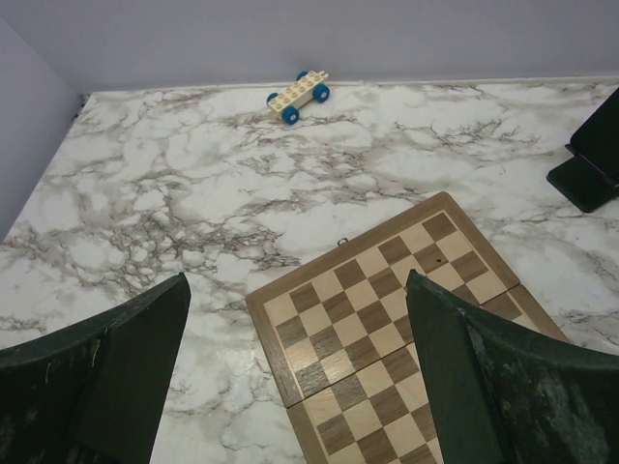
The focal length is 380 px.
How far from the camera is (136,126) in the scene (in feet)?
2.348

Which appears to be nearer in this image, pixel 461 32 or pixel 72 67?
pixel 461 32

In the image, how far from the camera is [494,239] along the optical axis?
0.464 meters

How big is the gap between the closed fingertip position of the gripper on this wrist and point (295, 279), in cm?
32.6

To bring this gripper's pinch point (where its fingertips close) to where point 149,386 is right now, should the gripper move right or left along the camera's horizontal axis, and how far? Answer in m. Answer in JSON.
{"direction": "left", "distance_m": 0.042}

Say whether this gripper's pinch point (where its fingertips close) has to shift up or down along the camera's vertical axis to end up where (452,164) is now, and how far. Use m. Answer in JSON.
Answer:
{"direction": "up", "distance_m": 0.116}

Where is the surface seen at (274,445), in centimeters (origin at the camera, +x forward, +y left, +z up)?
(41.6, 4.2, -23.3)

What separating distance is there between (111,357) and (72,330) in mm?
12

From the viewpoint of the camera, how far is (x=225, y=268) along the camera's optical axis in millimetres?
531

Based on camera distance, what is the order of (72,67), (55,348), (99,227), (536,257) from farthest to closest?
(72,67)
(99,227)
(536,257)
(55,348)

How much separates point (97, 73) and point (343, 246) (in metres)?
0.649

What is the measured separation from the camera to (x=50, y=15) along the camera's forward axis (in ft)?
2.149

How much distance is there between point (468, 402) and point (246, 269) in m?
0.450

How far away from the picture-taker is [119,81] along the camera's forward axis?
76.7 cm

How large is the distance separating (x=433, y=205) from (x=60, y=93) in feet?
2.607

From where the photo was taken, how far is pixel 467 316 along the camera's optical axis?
0.321 feet

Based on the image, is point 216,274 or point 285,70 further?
point 285,70

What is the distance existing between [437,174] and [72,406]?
20.12 inches

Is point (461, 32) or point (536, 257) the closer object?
point (536, 257)

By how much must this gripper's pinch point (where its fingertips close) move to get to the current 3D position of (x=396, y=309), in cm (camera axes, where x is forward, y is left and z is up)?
(27.8, -10.0, -6.5)

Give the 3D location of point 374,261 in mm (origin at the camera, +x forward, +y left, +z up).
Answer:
(459, -76, -33)

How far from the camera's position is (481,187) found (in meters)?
0.499

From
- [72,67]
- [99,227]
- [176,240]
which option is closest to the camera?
[176,240]

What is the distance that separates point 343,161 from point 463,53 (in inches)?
9.44

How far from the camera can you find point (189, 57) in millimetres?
678

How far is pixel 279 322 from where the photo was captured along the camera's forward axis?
0.452 metres

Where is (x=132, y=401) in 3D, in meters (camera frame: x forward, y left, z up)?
(0.102, 0.049, -0.046)
